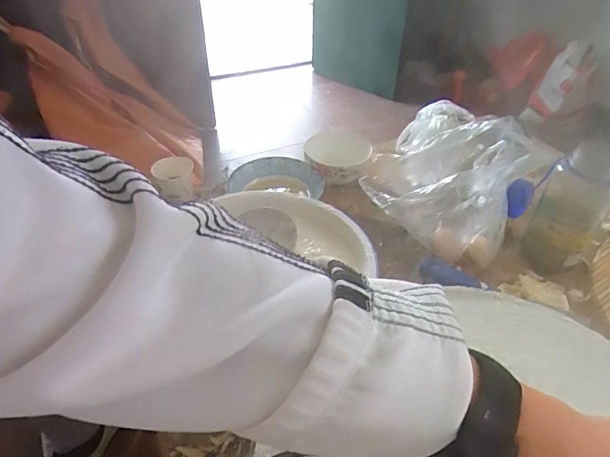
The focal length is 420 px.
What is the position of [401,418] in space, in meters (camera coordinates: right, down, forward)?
(0.043, 0.084, 0.185)

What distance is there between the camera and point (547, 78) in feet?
7.374

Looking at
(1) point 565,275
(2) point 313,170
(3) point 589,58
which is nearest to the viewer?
(1) point 565,275

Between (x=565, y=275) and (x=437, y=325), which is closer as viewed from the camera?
(x=437, y=325)

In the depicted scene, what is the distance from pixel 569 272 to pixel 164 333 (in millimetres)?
681

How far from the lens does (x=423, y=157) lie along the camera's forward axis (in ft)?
2.504

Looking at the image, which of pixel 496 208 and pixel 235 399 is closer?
pixel 235 399

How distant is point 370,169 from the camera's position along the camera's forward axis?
79.5cm

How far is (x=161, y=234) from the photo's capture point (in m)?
0.173

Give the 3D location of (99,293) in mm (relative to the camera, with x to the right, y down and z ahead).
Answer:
(-77, 24, 158)

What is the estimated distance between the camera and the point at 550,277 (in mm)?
660

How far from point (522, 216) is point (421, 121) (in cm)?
30.9

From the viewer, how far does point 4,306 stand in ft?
0.455

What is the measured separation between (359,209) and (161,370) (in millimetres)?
672

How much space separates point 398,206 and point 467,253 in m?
0.133

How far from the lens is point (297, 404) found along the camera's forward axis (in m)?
0.178

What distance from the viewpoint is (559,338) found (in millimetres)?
399

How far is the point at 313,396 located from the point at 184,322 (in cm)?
6.2

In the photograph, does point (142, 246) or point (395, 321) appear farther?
point (395, 321)

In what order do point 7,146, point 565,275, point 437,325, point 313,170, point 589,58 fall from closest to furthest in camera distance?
point 7,146, point 437,325, point 565,275, point 313,170, point 589,58

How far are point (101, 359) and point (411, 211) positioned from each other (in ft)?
1.997

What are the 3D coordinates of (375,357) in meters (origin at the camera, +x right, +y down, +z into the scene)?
(0.031, 0.057, 0.185)

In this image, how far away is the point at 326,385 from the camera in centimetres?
17.8
